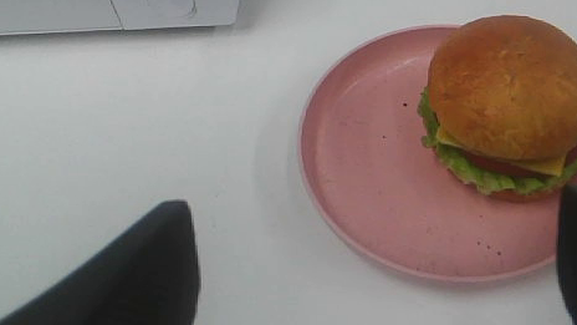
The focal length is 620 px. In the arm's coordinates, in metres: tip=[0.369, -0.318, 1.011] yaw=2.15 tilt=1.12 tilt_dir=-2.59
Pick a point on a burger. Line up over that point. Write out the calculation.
Burger: at (512, 97)
Going straight down, the gripper lands: below the picture
Gap right in the picture: about 0.087 m
Gap up in the picture: about 0.151 m
Picture right, in the arm's axes = (cos(yaw), sin(yaw)) = (cos(2.15), sin(2.15)) = (-0.547, 0.837)
Picture up, in the arm's axes = (-sin(yaw), cos(yaw)) = (-0.837, -0.547)
Move = gap right * picture right + gap up * picture up = 0.087 * (-0.547, 0.837) + 0.151 * (-0.837, -0.547) = (-0.174, -0.010) m
Goal = tip + move = (0.369, -0.318) + (-0.174, -0.010) = (0.195, -0.328) m
Distance to move = sqrt((-0.174)^2 + (-0.010)^2) = 0.174 m
Lined up already (within 0.02 m)? 0.174 >= 0.02, so no
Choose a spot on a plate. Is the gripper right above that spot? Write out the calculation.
Plate: at (367, 172)
Going straight down, the gripper lands: below the picture
Gap right in the picture: about 0.017 m
Gap up in the picture: about 0.165 m
Picture right, in the arm's axes = (cos(yaw), sin(yaw)) = (cos(2.15), sin(2.15)) = (-0.547, 0.837)
Picture up, in the arm's axes = (-sin(yaw), cos(yaw)) = (-0.837, -0.547)
Move = gap right * picture right + gap up * picture up = 0.017 * (-0.547, 0.837) + 0.165 * (-0.837, -0.547) = (-0.147, -0.076) m
Goal = tip + move = (0.369, -0.318) + (-0.147, -0.076) = (0.222, -0.394) m
Distance to move = sqrt((-0.147)^2 + (-0.076)^2) = 0.165 m
Lined up (within 0.02 m)? 0.165 >= 0.02, so no
